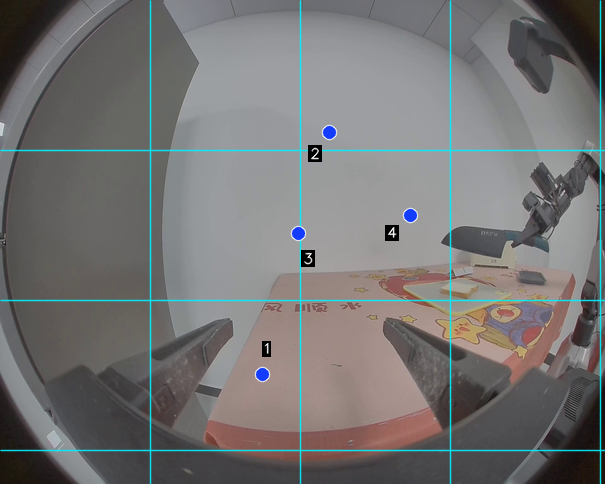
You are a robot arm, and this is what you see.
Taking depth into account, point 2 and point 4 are 52.8 centimeters apart.
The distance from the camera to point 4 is 67.8 centimeters.
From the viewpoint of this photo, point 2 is 65.3 centimeters away.
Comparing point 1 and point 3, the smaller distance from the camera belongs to point 1.
